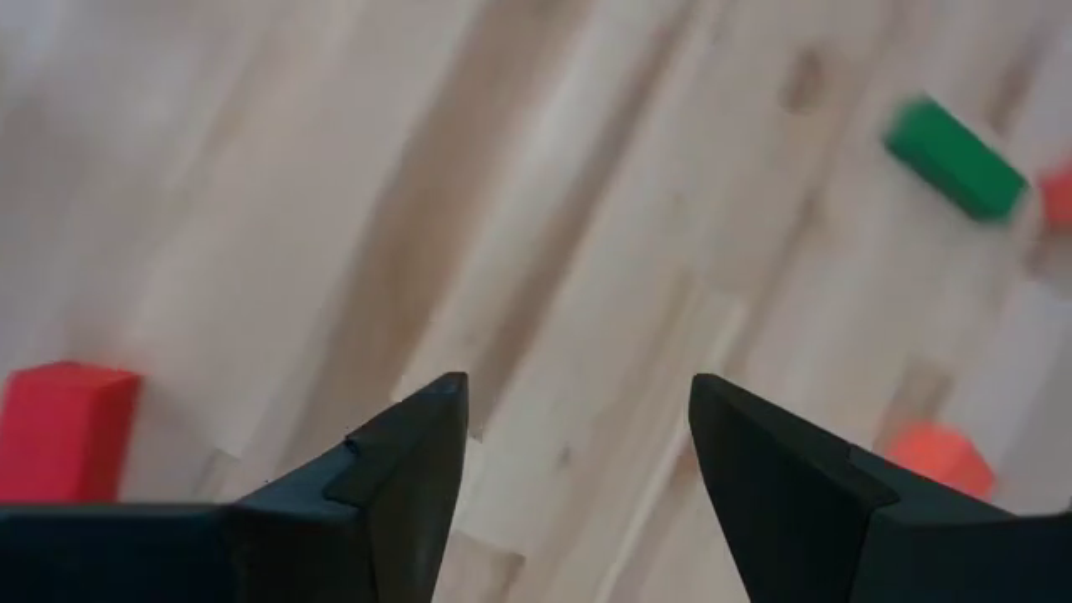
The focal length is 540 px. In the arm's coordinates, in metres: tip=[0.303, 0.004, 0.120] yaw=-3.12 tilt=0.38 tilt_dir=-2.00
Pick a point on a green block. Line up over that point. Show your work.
Green block: at (955, 158)
Going straight down, the gripper lands at: (514, 349)
Offset right in the picture: about 0.215 m
Offset up in the picture: about 0.089 m
Picture right, in the arm's axes = (cos(yaw), sin(yaw)) = (cos(-3.12), sin(-3.12)) = (-1.000, -0.022)
Picture up, in the arm's axes = (-sin(yaw), cos(yaw)) = (0.022, -1.000)
Move = offset right * picture right + offset up * picture up = 0.215 * (-1.000, -0.022) + 0.089 * (0.022, -1.000) = (-0.213, -0.094) m
New position = tip + move = (0.303, 0.004) + (-0.213, -0.094) = (0.090, -0.090) m
Distance to move = sqrt((-0.213)^2 + (-0.094)^2) = 0.233 m
Lined up to begin with (within 0.02 m)? 0.233 >= 0.02, so no
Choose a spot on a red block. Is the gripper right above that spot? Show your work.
Red block: at (61, 431)
Going straight down, the gripper lands at: (514, 349)
Offset right in the picture: about -0.157 m
Offset up in the picture: about -0.022 m
Picture right, in the arm's axes = (cos(yaw), sin(yaw)) = (cos(-3.12), sin(-3.12)) = (-1.000, -0.022)
Picture up, in the arm's axes = (-sin(yaw), cos(yaw)) = (0.022, -1.000)
Move = offset right * picture right + offset up * picture up = -0.157 * (-1.000, -0.022) + (-0.022) * (0.022, -1.000) = (0.157, 0.025) m
New position = tip + move = (0.303, 0.004) + (0.157, 0.025) = (0.460, 0.029) m
Distance to move = sqrt(0.157^2 + 0.025^2) = 0.159 m
Lined up (within 0.02 m)? 0.159 >= 0.02, so no
